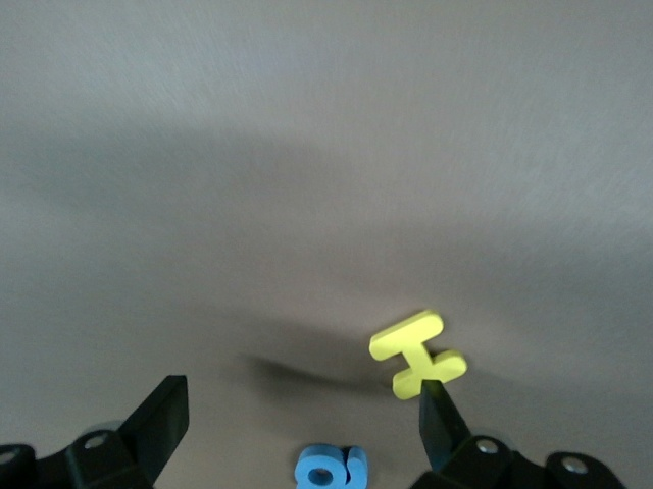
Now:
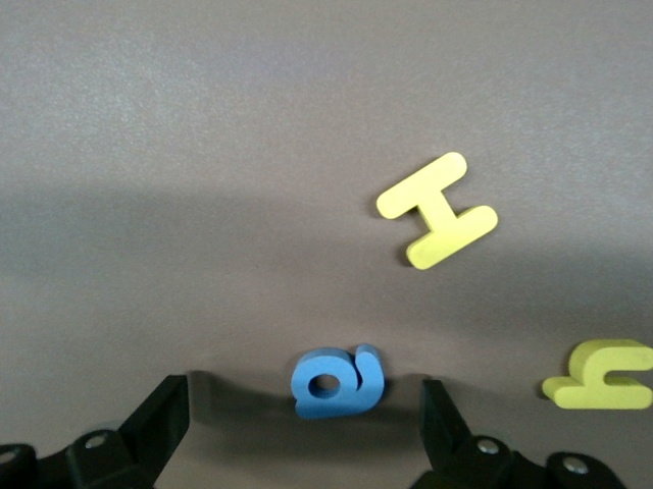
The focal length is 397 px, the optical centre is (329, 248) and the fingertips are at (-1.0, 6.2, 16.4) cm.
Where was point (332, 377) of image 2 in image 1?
[327, 471]
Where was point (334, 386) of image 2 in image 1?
[328, 477]
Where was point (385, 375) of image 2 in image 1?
[369, 478]
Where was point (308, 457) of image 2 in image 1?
out of view
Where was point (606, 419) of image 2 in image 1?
out of view
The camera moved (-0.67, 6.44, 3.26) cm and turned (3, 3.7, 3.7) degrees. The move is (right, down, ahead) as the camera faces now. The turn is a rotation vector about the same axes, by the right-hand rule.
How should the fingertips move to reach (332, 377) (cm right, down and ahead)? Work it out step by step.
In image 1: (327, 471)
Lens distortion: small
Corrected for the turn = (327, 471) rotated by (-3, -3.7, -3.7) degrees = (316, 500)
Shift in y = 500 - 377 = 123 px
Pixels from centre = 500 - 248 = 252 px
Depth = (focal length * move down - pixels from centre * move ahead) / shift = (397 * 6.44 - 252 * 3.26) / 123 = (2556.68 - 821.52) / 123 = 1735.16 / 123 = 14.1 cm
Right of the camera = (x - centre x) * depth / focal length = (332 - 329) * 14.1 / 397 = 0.1 cm
Down from the camera = (y - centre y) * depth / focal length = (377 - 248) * 14.1 / 397 = 4.6 cm
From the fingertips = (right, down, depth) - fingertips = (0.1, 4.6, 14.1) - (-1.0, 6.2, 16.4) = (1.1, -1.6, -2.3) cm
Between the fingers? no
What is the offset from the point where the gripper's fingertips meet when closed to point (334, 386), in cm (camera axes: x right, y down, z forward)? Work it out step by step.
In image 1: (328, 477)
Lens distortion: small
Corrected for the turn = (328, 477) rotated by (-3, -3.7, -3.7) degrees = (318, 506)
Shift in y = 506 - 386 = 120 px
Pixels from centre = 506 - 248 = 258 px
Depth = (focal length * move down - pixels from centre * move ahead) / shift = (397 * 6.44 - 258 * 3.26) / 120 = (2556.68 - 841.08) / 120 = 1715.6 / 120 = 14.3 cm
Right of the camera = (x - centre x) * depth / focal length = (334 - 329) * 14.3 / 397 = 0.2 cm
Down from the camera = (y - centre y) * depth / focal length = (386 - 248) * 14.3 / 397 = 5.0 cm
From the fingertips = (right, down, depth) - fingertips = (0.2, 5.0, 14.3) - (-1.0, 6.2, 16.4) = (1.2, -1.2, -2.1) cm
Between the fingers? maybe
